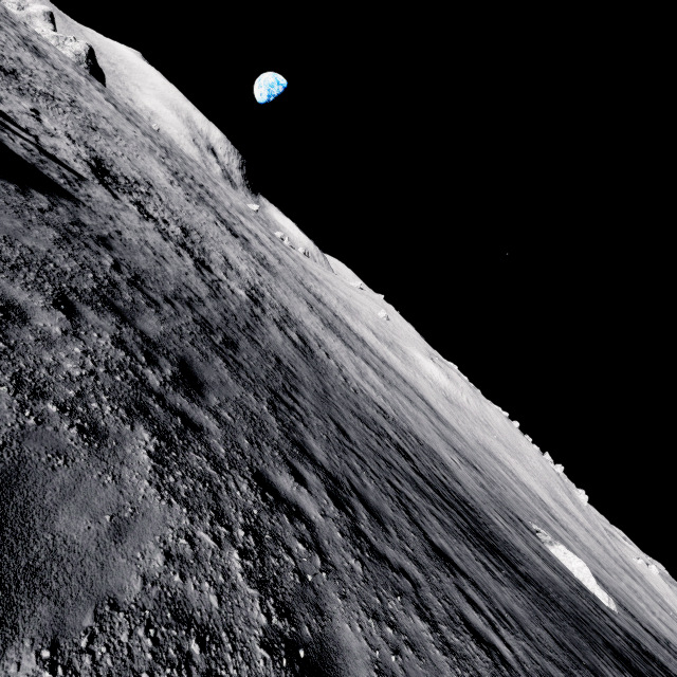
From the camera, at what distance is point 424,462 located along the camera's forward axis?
680 inches

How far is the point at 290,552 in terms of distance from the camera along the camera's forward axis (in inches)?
144

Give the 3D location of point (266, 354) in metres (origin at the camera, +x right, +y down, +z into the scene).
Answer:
(-2.52, 0.57, 11.78)

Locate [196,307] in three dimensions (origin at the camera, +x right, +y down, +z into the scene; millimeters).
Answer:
(-4318, -947, 10273)

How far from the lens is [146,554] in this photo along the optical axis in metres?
2.45

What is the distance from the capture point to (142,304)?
7020mm

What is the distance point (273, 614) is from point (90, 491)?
5.80ft

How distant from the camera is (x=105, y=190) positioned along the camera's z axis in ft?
48.8

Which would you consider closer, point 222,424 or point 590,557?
point 222,424

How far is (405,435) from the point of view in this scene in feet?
67.8

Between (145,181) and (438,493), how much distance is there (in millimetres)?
27450

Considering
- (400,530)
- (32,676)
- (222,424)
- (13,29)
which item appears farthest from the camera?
(13,29)

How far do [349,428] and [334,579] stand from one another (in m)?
7.66

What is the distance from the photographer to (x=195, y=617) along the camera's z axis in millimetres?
2318

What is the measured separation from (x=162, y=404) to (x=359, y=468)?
542 centimetres

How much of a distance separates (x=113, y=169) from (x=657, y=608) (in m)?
90.3

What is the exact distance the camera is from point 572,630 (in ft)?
33.4

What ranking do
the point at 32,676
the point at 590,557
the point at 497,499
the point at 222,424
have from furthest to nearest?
the point at 590,557, the point at 497,499, the point at 222,424, the point at 32,676

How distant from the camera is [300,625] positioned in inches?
115

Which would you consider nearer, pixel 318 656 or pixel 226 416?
pixel 318 656

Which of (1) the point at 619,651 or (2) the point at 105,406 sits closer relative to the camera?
(2) the point at 105,406

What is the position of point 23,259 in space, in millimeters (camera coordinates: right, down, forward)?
(-4572, -1145, 4918)

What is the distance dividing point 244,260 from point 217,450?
27214mm
